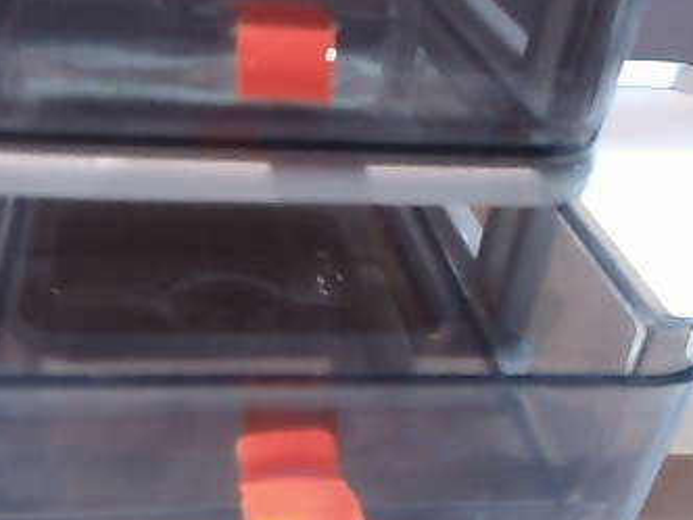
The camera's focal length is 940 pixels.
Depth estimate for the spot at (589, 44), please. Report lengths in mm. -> 170 millimeters.
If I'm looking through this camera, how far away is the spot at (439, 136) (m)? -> 0.173 meters.
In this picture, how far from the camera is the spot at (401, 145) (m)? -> 0.172 meters.
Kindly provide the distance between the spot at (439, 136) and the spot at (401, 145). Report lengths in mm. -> 7 millimeters.
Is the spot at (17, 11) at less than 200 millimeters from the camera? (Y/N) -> Y.
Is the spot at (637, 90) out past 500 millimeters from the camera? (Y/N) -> Y.
